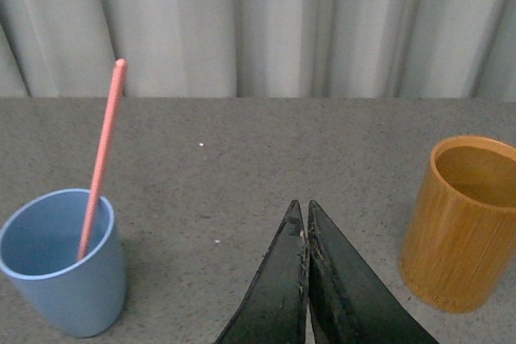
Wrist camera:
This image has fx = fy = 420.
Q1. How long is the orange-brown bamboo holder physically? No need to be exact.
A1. 148 mm

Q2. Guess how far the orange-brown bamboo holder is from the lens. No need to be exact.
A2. 338 mm

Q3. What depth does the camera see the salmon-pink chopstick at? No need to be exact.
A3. 304 mm

